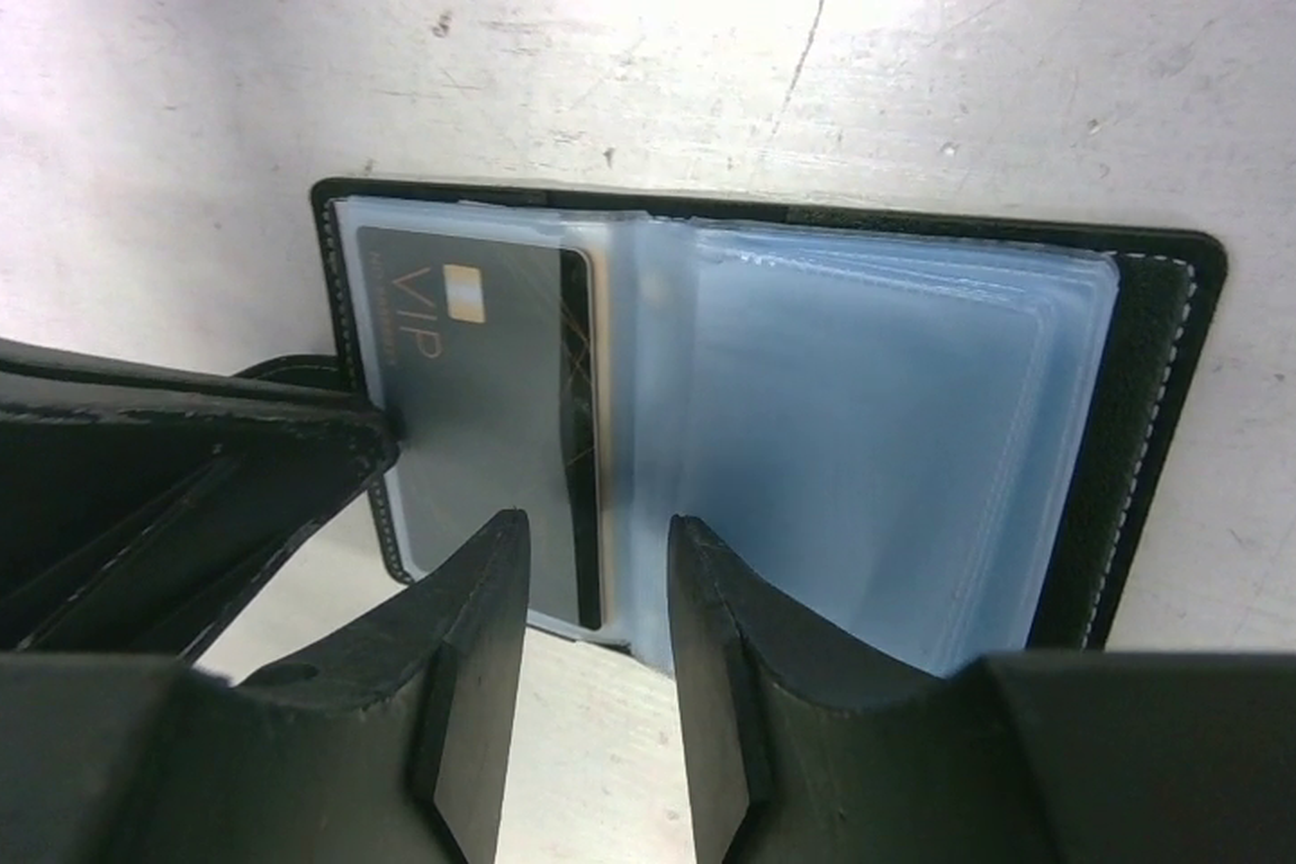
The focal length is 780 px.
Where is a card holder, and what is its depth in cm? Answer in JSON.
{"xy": [854, 400], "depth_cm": 12.4}
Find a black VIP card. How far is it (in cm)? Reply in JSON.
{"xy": [476, 301], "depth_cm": 15.1}
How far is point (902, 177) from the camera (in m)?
0.115
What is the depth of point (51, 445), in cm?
12.3
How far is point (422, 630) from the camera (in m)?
0.086
